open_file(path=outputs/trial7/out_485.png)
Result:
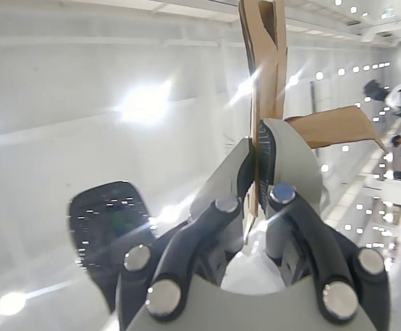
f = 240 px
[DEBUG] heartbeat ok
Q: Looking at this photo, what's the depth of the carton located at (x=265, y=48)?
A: 0.12 m
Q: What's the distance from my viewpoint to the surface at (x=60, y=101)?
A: 3.73 m
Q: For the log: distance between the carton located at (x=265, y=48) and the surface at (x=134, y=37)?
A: 4.55 m
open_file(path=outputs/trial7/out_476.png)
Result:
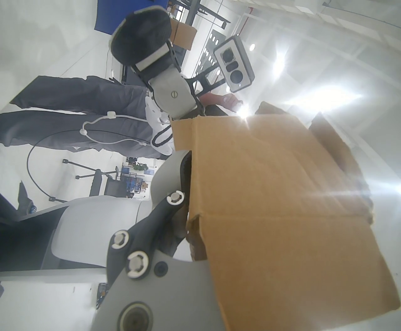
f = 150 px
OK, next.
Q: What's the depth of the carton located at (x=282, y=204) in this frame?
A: 0.07 m
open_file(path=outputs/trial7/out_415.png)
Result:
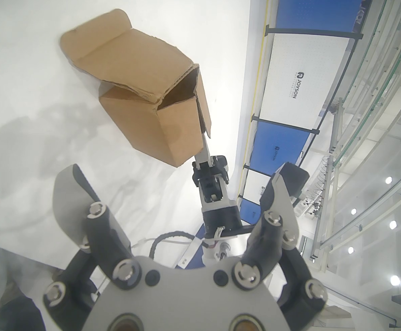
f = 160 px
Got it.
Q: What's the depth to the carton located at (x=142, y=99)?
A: 0.14 m
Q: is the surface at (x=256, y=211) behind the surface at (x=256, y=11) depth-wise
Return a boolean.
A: true
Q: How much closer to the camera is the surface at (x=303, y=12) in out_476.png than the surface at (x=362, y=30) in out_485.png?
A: 1.78 m
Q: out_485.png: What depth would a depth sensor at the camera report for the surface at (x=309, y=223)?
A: 0.07 m
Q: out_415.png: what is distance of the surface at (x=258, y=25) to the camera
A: 2.07 m
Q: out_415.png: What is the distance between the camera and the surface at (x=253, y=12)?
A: 1.84 m
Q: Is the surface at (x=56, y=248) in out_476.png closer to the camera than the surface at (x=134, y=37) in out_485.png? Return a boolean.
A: true
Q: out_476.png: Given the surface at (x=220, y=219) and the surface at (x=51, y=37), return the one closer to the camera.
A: the surface at (x=220, y=219)
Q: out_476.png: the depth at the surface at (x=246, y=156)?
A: 0.09 m
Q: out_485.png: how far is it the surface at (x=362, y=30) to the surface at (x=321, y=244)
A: 8.39 m
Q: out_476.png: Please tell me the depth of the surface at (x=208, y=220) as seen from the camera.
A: 0.06 m
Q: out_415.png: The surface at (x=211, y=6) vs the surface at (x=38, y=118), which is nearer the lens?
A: the surface at (x=38, y=118)
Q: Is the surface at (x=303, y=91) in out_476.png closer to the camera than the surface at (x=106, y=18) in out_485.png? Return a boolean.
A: false
